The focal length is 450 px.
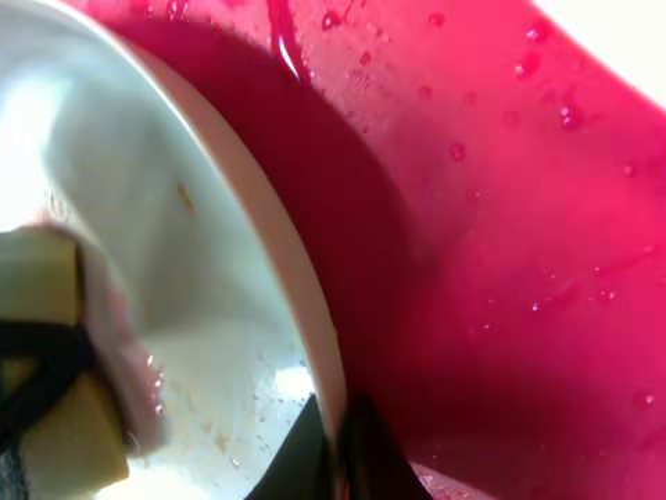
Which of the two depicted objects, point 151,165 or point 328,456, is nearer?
point 328,456

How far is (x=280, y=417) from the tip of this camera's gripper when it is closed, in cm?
1.8

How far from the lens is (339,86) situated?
82mm

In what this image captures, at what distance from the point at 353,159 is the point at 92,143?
0.083 meters

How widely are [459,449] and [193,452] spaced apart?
84 millimetres

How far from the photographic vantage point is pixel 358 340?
93 millimetres

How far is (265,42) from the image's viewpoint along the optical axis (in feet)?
0.292

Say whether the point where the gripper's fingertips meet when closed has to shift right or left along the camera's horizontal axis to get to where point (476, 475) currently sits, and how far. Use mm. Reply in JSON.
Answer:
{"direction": "right", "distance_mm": 26}

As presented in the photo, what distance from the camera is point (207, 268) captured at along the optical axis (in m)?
0.110

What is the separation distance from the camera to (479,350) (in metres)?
0.078

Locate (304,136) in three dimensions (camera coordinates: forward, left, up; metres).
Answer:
(0.089, 0.006, 0.022)

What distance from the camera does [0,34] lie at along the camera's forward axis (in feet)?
0.386

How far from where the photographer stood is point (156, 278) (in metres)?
0.123

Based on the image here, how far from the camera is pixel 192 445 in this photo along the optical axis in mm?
132

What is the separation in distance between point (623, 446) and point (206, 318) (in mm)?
91

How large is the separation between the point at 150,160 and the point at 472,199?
0.080 m

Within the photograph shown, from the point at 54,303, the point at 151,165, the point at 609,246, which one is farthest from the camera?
the point at 54,303

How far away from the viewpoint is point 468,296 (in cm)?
7.7

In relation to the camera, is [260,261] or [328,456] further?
[260,261]

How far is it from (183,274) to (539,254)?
84 mm

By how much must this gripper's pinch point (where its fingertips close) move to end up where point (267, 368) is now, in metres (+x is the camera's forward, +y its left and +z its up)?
(0.010, 0.017, 0.007)

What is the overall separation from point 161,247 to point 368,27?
0.076 m

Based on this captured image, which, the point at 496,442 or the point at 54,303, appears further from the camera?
the point at 54,303

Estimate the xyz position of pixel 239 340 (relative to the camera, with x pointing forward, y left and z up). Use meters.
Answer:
(0.109, 0.023, -0.022)

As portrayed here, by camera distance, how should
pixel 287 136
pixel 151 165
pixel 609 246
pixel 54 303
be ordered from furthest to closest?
pixel 54 303 → pixel 151 165 → pixel 287 136 → pixel 609 246

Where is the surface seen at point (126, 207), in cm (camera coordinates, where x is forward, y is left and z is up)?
(12.3, 5.6, 1.2)

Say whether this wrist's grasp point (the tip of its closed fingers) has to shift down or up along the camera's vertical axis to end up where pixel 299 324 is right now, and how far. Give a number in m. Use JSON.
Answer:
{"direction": "up", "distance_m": 0.021}
